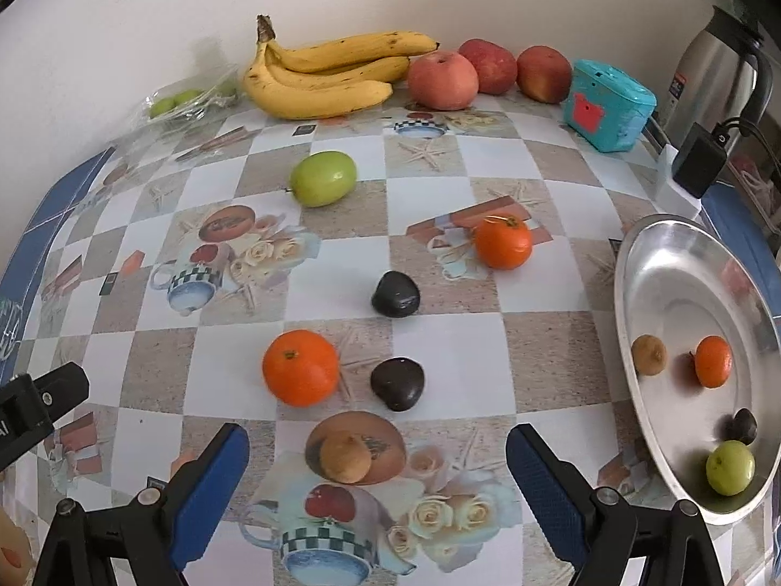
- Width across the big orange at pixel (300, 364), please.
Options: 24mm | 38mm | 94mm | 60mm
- 38mm
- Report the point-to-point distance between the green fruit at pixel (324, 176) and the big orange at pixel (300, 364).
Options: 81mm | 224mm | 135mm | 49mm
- 135mm
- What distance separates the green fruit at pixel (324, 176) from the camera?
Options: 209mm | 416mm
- 209mm
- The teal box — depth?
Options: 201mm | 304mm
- 201mm
